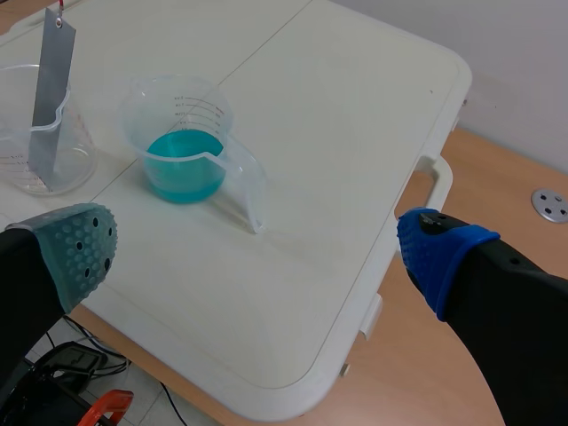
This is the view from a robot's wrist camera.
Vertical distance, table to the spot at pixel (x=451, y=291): 9 in
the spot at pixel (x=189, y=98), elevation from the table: 3 in
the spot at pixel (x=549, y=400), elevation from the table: 9 in
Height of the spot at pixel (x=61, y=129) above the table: 3 in
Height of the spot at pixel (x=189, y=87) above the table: 3 in
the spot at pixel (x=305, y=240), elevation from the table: 0 in
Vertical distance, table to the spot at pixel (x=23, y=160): 2 in
